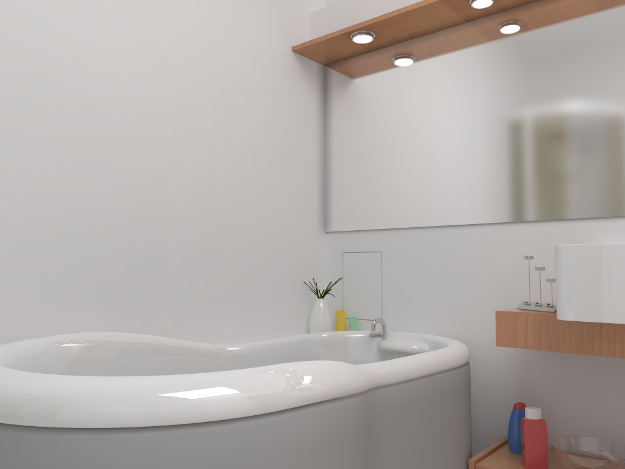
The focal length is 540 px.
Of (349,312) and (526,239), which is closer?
(526,239)

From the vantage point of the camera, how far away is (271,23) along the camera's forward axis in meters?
2.57

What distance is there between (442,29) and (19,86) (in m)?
1.73

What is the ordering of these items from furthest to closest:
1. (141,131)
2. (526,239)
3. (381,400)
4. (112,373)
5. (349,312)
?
(349,312)
(526,239)
(141,131)
(112,373)
(381,400)

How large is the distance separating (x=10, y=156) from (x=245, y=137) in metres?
1.00

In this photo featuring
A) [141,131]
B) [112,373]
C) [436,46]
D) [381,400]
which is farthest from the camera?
[436,46]

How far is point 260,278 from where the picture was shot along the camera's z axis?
96.5 inches

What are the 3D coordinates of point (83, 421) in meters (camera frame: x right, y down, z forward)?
(-0.39, 0.32, 0.93)

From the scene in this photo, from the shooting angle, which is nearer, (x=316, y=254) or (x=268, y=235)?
(x=268, y=235)

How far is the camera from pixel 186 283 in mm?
2139

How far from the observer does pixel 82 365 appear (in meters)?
1.64

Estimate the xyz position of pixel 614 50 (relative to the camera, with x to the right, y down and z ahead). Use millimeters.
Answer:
(1111, -674, 1988)

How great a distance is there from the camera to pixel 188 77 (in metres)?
2.19

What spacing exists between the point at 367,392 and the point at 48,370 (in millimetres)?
898

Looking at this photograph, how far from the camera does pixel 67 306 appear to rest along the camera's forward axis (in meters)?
1.77

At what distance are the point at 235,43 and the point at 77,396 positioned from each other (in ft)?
6.02

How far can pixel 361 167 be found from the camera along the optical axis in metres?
2.70

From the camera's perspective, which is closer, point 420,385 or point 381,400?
point 381,400

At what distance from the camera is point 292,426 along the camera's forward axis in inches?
41.8

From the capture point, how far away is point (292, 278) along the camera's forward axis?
2.62 metres

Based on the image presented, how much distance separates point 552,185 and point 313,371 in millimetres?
1412

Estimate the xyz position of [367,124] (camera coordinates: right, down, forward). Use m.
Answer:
(0.27, -0.55, 2.68)

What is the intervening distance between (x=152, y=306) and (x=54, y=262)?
40 cm
